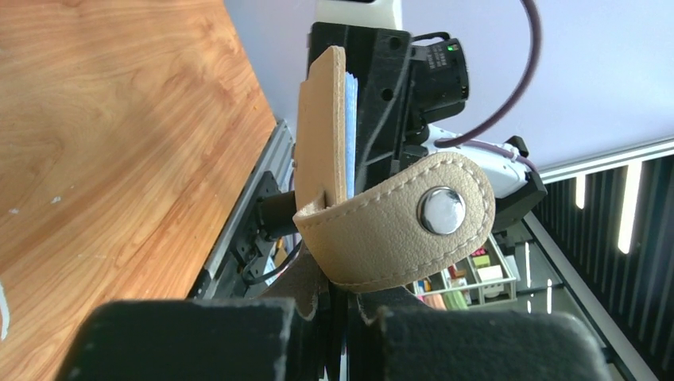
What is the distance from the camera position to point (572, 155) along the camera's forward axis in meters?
0.756

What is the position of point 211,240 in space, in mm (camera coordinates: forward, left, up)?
(383, 148, -52)

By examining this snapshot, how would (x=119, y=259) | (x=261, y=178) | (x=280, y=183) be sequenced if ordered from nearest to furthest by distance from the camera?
(x=119, y=259) → (x=261, y=178) → (x=280, y=183)

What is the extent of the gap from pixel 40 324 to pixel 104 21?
258mm

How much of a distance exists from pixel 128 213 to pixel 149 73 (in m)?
0.158

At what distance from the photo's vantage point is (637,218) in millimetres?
3226

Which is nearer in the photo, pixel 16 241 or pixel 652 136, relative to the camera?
pixel 16 241

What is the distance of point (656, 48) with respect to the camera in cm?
63.3

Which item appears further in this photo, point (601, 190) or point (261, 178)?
point (601, 190)

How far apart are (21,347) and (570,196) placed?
16.140ft

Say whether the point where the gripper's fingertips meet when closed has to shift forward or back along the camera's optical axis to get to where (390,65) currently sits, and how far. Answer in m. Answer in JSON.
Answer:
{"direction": "forward", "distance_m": 0.059}

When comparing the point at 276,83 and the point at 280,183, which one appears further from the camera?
the point at 276,83

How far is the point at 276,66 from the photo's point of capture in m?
0.681

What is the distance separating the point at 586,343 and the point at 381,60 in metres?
0.200

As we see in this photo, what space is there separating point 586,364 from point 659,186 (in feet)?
12.993

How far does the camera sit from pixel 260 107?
0.629m

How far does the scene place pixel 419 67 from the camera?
28.9cm

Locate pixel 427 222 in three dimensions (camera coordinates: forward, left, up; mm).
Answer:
(76, -19, -6)

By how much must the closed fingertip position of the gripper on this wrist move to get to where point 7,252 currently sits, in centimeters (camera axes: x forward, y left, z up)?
(4.3, 18.9, -1.5)

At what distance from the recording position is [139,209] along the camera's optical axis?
0.294m

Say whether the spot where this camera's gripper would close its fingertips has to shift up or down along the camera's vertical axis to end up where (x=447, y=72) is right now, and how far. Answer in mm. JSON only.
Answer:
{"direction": "up", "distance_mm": 120}

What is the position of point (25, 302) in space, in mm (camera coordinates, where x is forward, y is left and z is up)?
(195, 182, -62)

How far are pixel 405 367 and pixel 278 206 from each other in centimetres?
46.5

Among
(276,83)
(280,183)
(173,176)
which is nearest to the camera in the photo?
(173,176)

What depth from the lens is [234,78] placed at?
55.0 centimetres

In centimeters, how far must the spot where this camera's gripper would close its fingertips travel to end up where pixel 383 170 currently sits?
9.9

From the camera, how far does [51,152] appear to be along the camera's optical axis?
0.755 ft
